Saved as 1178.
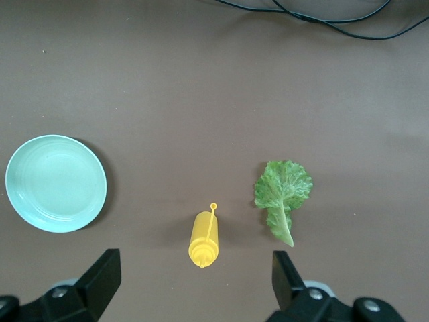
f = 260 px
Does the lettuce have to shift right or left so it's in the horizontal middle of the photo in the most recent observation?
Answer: left
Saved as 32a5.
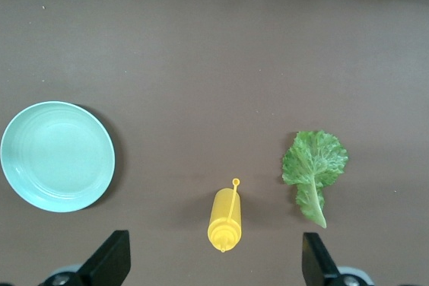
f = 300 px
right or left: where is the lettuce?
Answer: right
